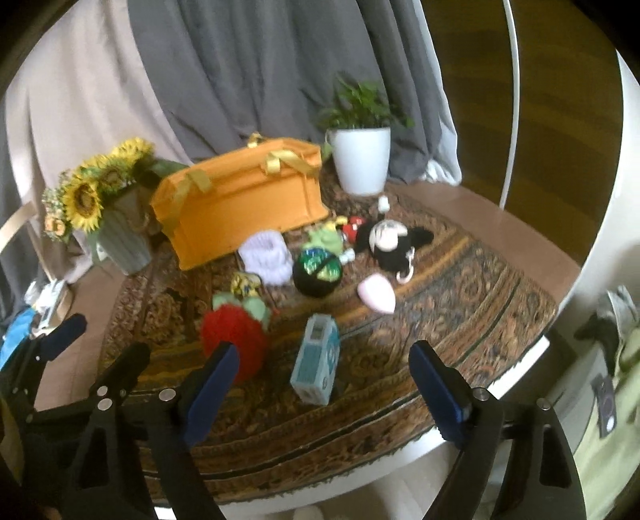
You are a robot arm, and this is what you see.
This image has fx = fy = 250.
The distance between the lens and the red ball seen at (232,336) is 21 centimeters.
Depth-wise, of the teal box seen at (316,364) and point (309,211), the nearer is the teal box seen at (316,364).
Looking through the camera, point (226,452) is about 18 centimeters away.
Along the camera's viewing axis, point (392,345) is 25 centimeters out.
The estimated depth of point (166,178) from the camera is 41 centimeters.
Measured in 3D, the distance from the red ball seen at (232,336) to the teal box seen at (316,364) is 8 centimeters.
